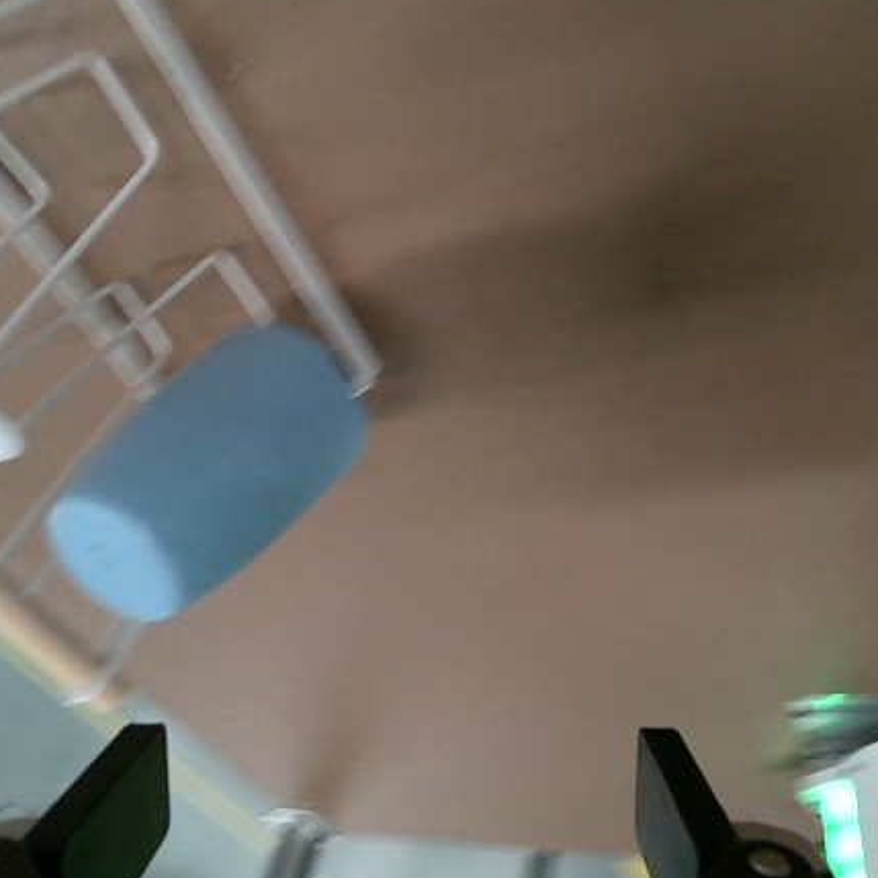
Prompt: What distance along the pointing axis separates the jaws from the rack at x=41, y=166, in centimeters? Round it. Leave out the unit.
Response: 19

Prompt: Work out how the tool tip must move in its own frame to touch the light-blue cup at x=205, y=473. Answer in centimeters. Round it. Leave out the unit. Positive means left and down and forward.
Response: +8, -4, +11

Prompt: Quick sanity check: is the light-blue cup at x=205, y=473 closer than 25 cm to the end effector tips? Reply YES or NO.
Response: YES.

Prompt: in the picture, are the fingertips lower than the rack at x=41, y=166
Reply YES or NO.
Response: YES.

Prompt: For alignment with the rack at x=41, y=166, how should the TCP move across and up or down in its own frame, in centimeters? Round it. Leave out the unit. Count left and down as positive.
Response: +17, -17

